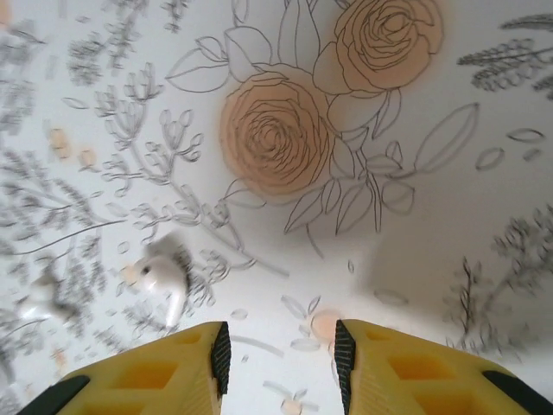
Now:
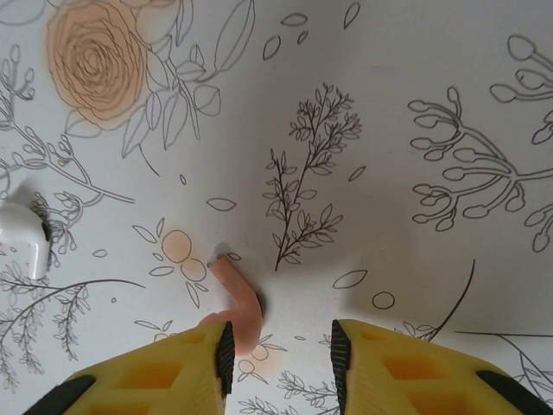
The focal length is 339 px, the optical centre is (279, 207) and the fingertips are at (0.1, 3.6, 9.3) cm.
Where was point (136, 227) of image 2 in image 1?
[285, 299]
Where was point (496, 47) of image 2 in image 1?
out of view
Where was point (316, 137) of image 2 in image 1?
[525, 257]
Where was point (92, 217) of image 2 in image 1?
[238, 280]
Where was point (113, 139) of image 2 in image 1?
[277, 214]
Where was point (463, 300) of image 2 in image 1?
out of view
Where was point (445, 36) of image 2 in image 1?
out of view
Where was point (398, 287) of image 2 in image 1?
out of view
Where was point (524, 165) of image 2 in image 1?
out of view
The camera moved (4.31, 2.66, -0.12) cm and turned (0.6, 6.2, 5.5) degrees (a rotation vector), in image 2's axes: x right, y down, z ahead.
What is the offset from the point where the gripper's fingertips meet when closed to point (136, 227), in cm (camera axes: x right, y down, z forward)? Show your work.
Same point in image 1: (285, 299)
Lens distortion: small
Corrected for the turn = (285, 299) rotated by (-0.6, -6.2, -5.5) degrees = (257, 304)
Disparity in x = 257 − 136 = 121 px
Pixels from centre = 257 − 279 = -22 px
Depth = (focal length × move right − pixels from centre × move ahead) / disparity = (339 × 4.31 − (-22) × (-0.12)) / 121 = (1461.09 − 2.64) / 121 = 1458.45 / 121 = 12.1 cm
Right of the camera = (x − centre x) × depth / focal length = (136 − 279) × 12.1 / 339 = -5.1 cm
Down from the camera = (y − centre y) × depth / focal length = (227 − 207) × 12.1 / 339 = 0.7 cm
From the fingertips = (right, down, depth) − fingertips = (-5.1, 0.7, 12.1) − (0.1, 3.6, 9.3) = (-5.2, -2.9, 2.8) cm
Between the fingers? no
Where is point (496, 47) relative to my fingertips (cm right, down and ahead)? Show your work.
Same point in image 1: out of view, so can't triangulate
Depth ≈ 7.4 cm
Right of the camera = (x − centre x) × depth / focal length = (496 − 279) × 7.4 / 339 = 4.7 cm
Down from the camera = (y − centre y) × depth / focal length = (47 − 207) × 7.4 / 339 = -3.5 cm
From the fingertips = (right, down, depth) − fingertips = (4.7, -3.5, 7.4) − (0.1, 3.6, 9.3) = (4.6, -7.1, -1.9) cm
Between the fingers? no
